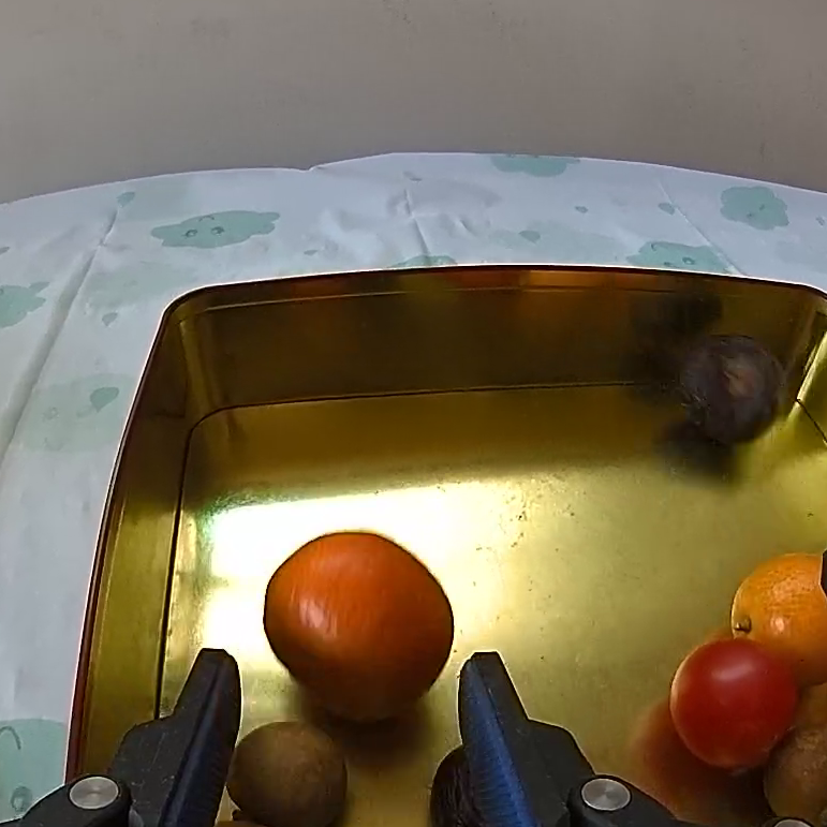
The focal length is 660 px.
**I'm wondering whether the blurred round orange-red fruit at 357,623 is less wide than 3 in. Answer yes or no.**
Yes

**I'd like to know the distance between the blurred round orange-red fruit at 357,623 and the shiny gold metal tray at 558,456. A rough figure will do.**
Around 11 cm

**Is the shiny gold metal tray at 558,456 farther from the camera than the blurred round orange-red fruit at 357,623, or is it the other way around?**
The shiny gold metal tray

